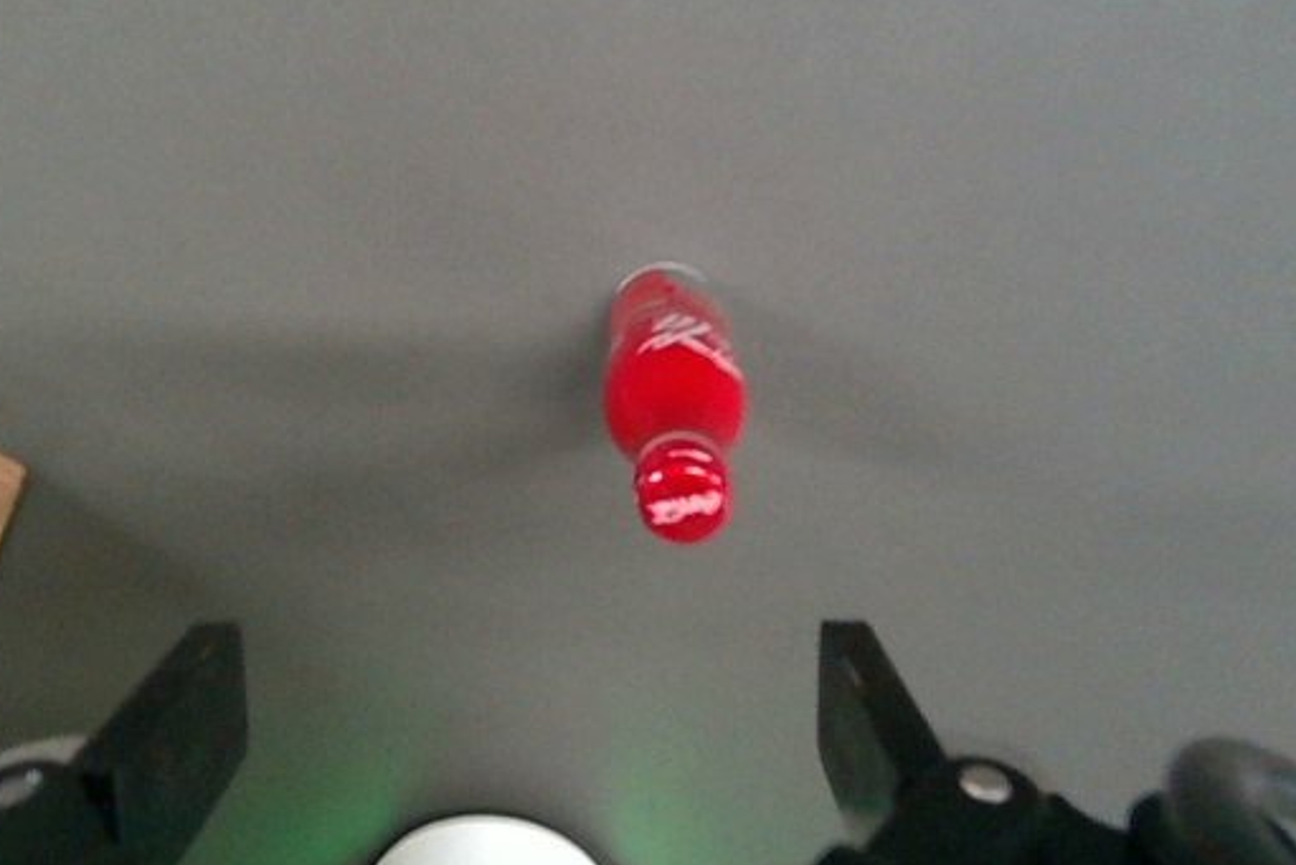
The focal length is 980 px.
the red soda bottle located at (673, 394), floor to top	20.2 cm
